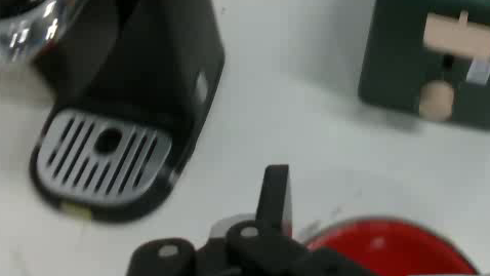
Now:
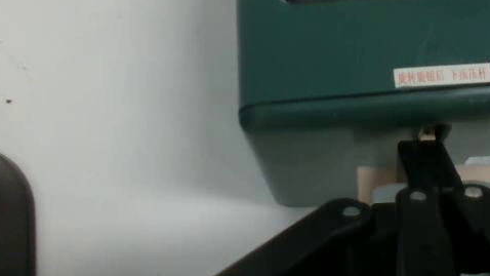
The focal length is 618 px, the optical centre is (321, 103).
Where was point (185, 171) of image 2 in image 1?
[308, 70]
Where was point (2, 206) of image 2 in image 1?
[216, 44]
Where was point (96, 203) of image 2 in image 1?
[255, 71]
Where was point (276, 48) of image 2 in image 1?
out of view
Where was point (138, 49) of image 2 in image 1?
[300, 6]
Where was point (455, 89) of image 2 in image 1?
out of view
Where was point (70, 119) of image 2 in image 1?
[252, 28]
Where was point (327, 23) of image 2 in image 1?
out of view
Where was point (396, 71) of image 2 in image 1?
out of view
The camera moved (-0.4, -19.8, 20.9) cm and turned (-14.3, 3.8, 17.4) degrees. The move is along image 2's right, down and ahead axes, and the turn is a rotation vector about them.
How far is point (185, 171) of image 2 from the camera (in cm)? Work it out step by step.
In image 1: (308, 70)
Lens distortion: small
With the camera's turn undone = (308, 70) rotated by (14.3, -3.8, -17.4) degrees = (232, -76)
Shift in y = -76 - 171 = -247 px
Pixels from centre = -76 - 103 = -179 px
Depth = (focal length * move down - pixels from centre * move ahead) / shift = (618 * (-19.8) - (-179) * 20.9) / (-247) = (-12236.4 - (-3741.1)) / (-247) = -8495.3 / (-247) = 34.4 cm
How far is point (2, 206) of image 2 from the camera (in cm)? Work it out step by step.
In image 1: (216, 44)
Lens distortion: small
With the camera's turn undone = (216, 44) rotated by (14.3, -3.8, -17.4) degrees = (129, -75)
Shift in y = -75 - 206 = -281 px
Pixels from centre = -75 - 103 = -178 px
Depth = (focal length * move down - pixels from centre * move ahead) / shift = (618 * (-19.8) - (-178) * 20.9) / (-281) = (-12236.4 - (-3720.2)) / (-281) = -8516.2 / (-281) = 30.3 cm
